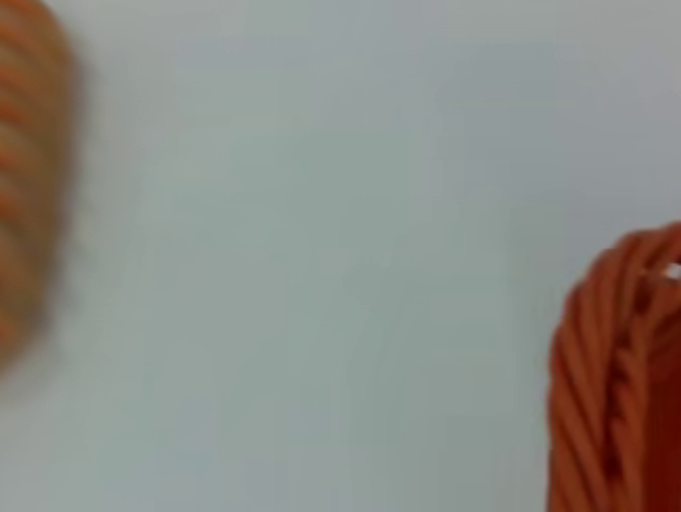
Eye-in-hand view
The surface at x=283, y=243 — depth? Tell me briefly.
Answer:
Estimated at 37.7 centimeters.
Calculate the distance from the surface at x=283, y=243 to the surface at x=531, y=67. Tell me briefly.
Answer:
Approximately 10.6 centimeters.
Compute the depth of the surface at x=531, y=67 in camera coordinates. Answer in a sentence.
Answer:
It's 41.9 centimeters away.
what depth is the surface at x=665, y=266 at
Answer in a sentence.
Answer:
That's 24.5 centimeters.
Where along the depth axis is the surface at x=381, y=402, counting from the camera? Answer in a sentence.
Answer:
Its depth is about 34.1 centimeters.
